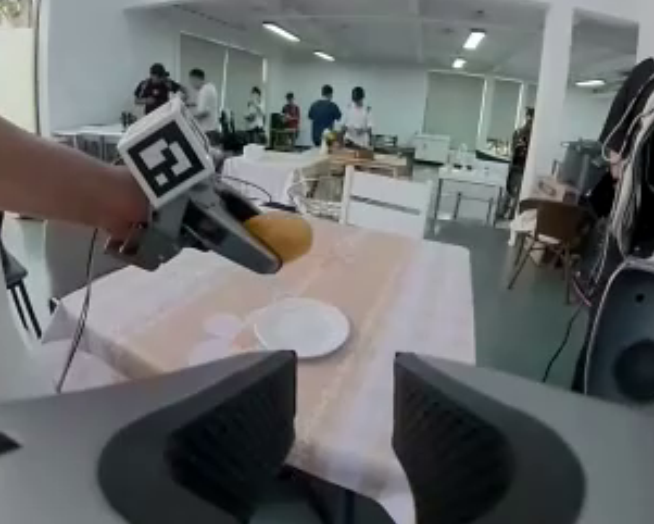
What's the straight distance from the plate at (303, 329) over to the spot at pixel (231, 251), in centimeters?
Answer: The distance is about 24.4 centimeters.
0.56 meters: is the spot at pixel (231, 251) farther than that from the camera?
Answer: No
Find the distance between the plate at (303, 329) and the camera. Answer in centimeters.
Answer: About 53.4 centimeters.
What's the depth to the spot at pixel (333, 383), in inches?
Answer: It's about 17.5 inches away.
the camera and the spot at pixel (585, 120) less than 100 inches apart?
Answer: No
